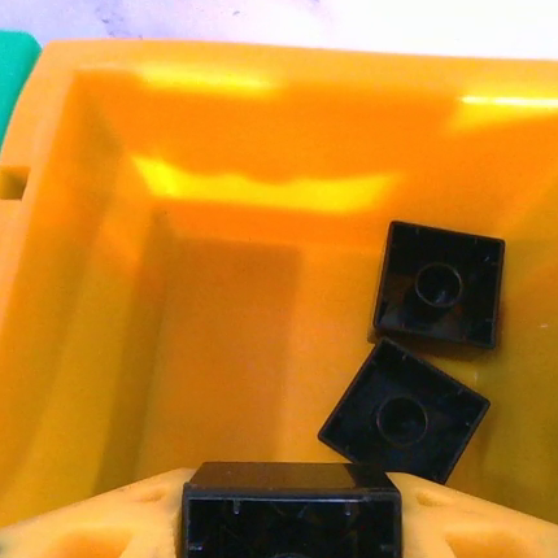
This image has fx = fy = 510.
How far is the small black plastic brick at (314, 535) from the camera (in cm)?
7.3
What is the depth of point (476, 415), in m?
0.126
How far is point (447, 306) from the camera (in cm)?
13.1
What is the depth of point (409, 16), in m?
0.193
